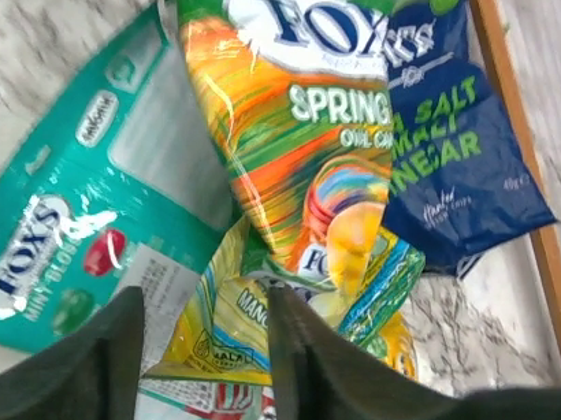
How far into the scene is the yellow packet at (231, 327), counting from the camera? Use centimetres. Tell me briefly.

About 15.7 centimeters from the camera.

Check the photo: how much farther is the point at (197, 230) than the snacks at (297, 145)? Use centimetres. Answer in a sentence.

The gap is 4.7 centimeters.

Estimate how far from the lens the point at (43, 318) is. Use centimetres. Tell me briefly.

Roughly 17.7 centimeters from the viewpoint.

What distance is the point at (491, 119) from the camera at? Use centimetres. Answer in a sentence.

The point at (491, 119) sits about 31.2 centimeters away.

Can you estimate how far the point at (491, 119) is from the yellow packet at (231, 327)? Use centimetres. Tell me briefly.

Close to 22.0 centimeters.

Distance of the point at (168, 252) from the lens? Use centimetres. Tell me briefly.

Roughly 19.7 centimeters from the viewpoint.

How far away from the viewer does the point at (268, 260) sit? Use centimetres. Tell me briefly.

Approximately 15.0 centimeters.

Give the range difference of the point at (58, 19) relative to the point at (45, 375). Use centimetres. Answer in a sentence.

The gap is 15.6 centimeters.

